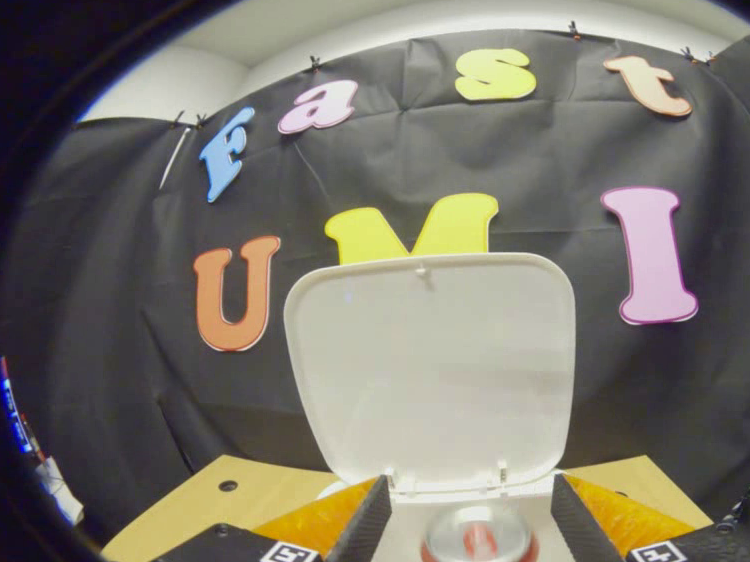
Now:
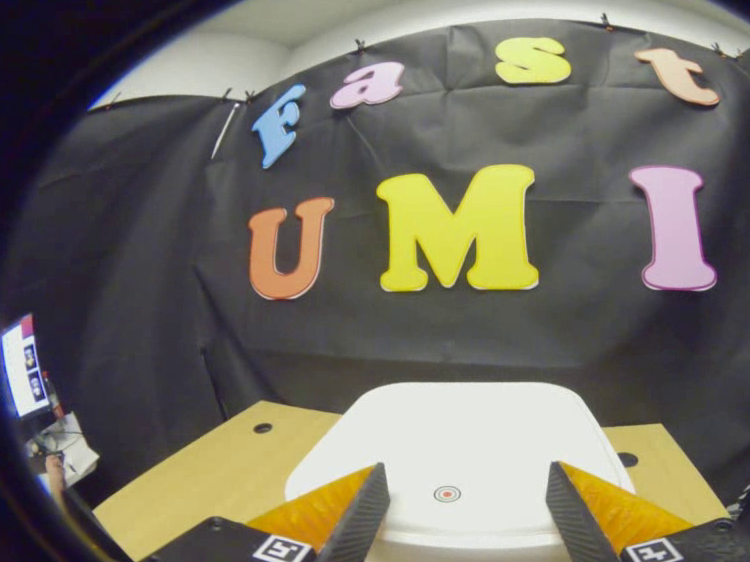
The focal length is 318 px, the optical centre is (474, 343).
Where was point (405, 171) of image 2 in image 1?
[355, 204]
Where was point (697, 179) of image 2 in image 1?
[673, 199]
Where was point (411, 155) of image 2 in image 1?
[362, 185]
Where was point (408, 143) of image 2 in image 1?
[359, 172]
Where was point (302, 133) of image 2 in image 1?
[248, 162]
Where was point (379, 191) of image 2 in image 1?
[327, 228]
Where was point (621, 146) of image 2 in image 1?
[590, 166]
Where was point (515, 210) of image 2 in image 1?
[478, 245]
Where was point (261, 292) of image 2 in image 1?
[210, 342]
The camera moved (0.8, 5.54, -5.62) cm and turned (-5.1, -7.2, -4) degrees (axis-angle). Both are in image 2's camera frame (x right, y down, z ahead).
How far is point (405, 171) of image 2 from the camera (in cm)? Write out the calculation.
In image 1: (355, 204)
Lens distortion: too large to triangulate
Depth by eye ≈ 61.2 cm
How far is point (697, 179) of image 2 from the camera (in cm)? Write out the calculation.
In image 1: (673, 199)
Lens distortion: too large to triangulate
Depth by eye ≈ 45.0 cm
